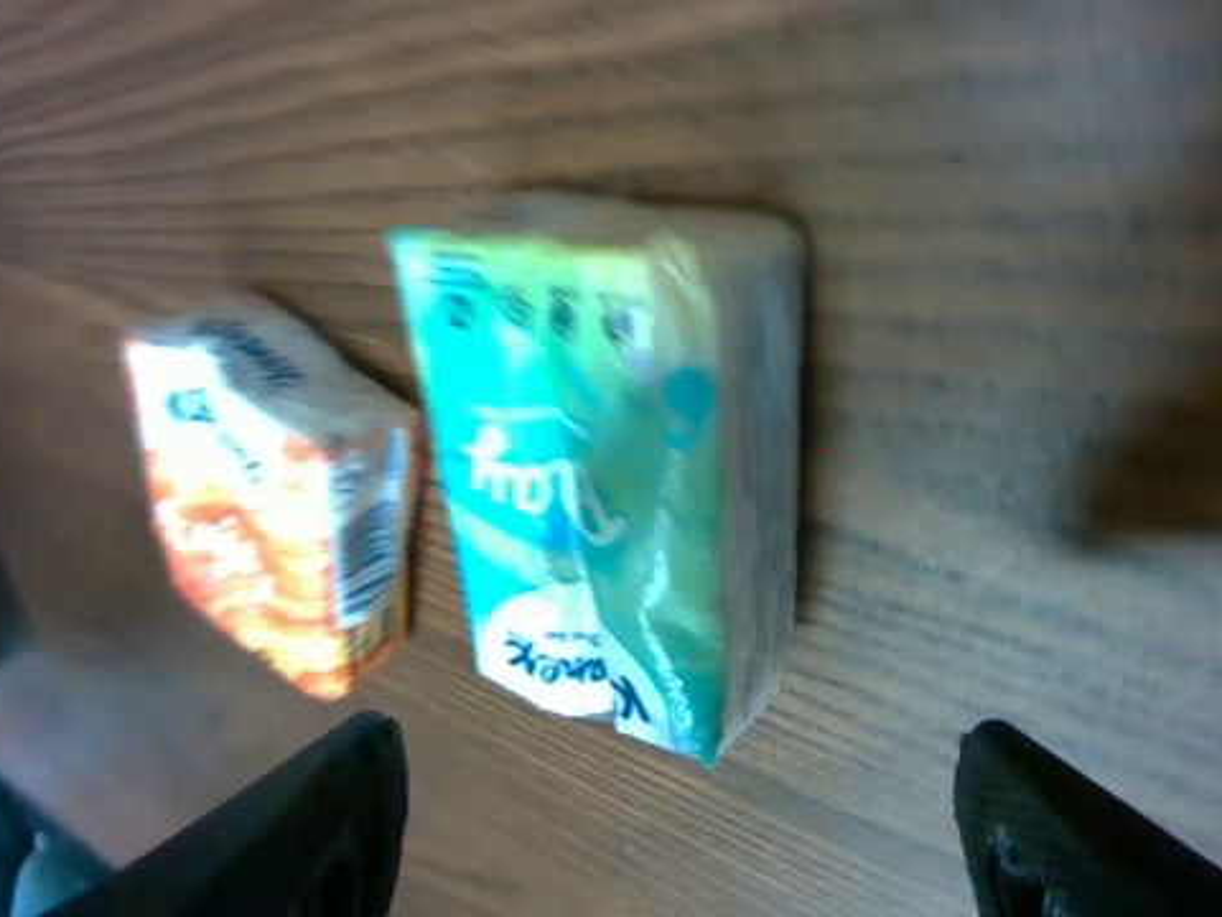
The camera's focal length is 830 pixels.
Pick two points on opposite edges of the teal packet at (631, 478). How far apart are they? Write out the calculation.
Real size ≈ 5.0 cm
Edges: (441, 474), (795, 482)
Size in the image = √((795 - 441)² + (482 - 474)²) = 354 px
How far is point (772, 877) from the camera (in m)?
0.171
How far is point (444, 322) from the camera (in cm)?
10.8
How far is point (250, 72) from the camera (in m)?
0.146
